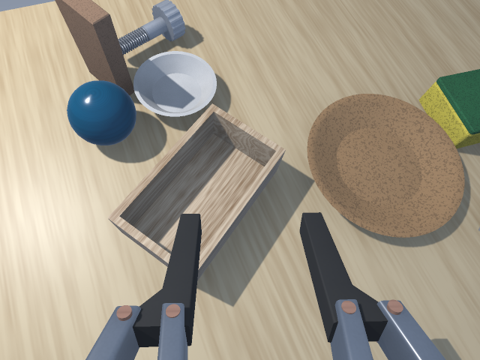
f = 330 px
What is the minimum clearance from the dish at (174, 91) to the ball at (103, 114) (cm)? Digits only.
0.8

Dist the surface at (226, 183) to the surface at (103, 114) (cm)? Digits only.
11.8

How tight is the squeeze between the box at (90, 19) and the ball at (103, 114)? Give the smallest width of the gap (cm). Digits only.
0.8

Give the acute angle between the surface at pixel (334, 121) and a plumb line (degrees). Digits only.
64

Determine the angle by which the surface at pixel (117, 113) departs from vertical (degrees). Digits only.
39

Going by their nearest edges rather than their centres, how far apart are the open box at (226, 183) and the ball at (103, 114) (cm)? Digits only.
4.8

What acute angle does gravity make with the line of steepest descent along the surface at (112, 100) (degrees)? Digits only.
56

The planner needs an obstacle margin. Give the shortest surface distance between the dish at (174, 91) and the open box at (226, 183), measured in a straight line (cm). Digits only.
1.4

